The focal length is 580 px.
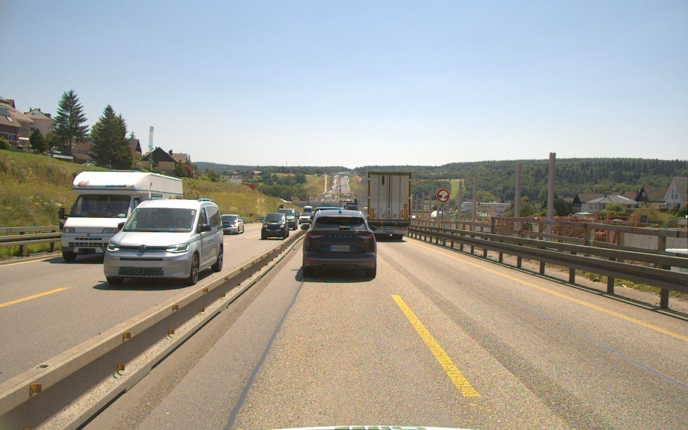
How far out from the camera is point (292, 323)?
8.10 meters

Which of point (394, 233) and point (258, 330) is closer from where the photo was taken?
point (258, 330)

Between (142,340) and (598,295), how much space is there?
30.2 feet

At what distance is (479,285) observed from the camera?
1291cm

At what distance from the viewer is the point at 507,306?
32.8 feet

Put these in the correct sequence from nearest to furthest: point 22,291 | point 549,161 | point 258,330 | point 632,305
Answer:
point 258,330 < point 632,305 < point 22,291 < point 549,161

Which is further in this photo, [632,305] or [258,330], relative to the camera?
[632,305]

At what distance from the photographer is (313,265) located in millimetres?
13197

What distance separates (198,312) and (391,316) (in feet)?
9.11

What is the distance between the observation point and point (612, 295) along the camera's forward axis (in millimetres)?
11506

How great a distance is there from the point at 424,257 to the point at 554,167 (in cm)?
1024

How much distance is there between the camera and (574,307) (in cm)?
992

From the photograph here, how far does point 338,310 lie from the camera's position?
362 inches

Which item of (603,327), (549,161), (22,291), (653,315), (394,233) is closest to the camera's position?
(603,327)

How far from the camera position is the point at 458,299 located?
10780 mm

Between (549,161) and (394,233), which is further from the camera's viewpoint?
(394,233)

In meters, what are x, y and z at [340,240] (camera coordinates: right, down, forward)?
(-0.21, 0.64, 13.17)

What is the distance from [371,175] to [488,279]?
67.8 ft

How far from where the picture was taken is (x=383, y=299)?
10.4 meters

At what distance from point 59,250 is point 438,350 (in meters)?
18.8

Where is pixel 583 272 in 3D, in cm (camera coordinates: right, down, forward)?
(634, 157, 1565)

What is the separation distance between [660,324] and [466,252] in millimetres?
15652

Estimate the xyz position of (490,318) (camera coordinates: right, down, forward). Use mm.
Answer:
(2112, 1529, 8678)
